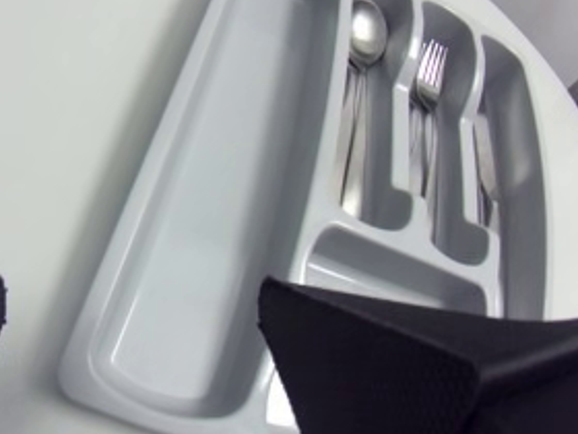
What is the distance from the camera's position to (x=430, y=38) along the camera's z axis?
0.382 metres

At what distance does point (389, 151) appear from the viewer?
0.313 m

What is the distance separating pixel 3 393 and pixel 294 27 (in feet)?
1.074

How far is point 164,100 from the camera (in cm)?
28.4

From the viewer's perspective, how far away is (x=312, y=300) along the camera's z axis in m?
0.093

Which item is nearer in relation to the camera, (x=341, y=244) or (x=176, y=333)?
(x=176, y=333)

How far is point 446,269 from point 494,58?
238 mm

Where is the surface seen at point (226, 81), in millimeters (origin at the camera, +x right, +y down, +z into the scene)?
(-41, -91, 308)

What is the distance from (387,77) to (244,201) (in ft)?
0.527

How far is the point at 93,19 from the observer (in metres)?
0.288

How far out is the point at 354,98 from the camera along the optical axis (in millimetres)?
341

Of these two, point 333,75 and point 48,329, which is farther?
point 333,75

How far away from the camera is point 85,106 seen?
259mm

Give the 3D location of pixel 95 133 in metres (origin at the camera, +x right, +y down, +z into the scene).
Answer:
(-0.112, -0.049, 0.255)

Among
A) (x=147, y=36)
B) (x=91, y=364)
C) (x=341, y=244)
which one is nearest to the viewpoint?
(x=91, y=364)

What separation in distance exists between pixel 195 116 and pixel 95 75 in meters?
0.070

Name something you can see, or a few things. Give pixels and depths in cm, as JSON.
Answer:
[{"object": "spoon", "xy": [364, 44], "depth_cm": 35.6}, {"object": "knife", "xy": [484, 133], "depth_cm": 39.6}, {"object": "organizer", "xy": [217, 174], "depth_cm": 27.6}, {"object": "fork", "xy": [428, 83], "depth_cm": 37.5}]

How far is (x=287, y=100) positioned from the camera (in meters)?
0.322
